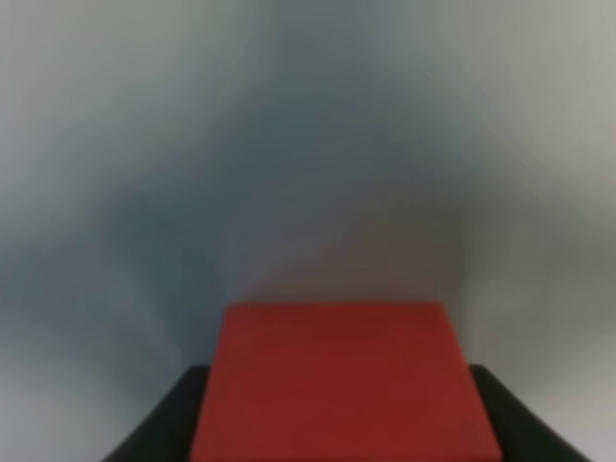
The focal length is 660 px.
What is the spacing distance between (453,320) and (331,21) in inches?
2.53

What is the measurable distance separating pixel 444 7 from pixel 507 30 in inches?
0.46

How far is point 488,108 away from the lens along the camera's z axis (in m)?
0.118

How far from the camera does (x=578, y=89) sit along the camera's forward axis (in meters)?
0.116

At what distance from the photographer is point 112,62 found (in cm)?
11.7

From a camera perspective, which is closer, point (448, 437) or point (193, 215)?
point (448, 437)

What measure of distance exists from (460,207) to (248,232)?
0.041 metres

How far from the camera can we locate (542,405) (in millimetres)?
143

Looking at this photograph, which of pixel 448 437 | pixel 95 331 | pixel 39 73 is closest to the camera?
pixel 448 437

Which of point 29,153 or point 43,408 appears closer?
point 29,153

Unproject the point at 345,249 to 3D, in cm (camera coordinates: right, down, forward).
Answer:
(0.7, 0.4, 13.0)

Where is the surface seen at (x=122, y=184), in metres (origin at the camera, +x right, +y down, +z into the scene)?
(-0.035, -0.009, 0.126)

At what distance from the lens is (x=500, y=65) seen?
0.376ft

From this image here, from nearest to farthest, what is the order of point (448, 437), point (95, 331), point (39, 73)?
point (448, 437) → point (39, 73) → point (95, 331)

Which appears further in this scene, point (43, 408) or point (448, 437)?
point (43, 408)

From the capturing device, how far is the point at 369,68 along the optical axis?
0.116 meters

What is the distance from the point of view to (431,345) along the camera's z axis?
117 mm

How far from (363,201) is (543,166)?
34 millimetres

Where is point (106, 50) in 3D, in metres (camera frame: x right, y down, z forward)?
(-0.035, -0.032, 0.116)

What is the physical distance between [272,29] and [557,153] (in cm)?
5.6

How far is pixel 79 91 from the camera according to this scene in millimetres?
119

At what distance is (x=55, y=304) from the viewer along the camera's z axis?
0.137 m

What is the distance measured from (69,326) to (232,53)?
0.067 m
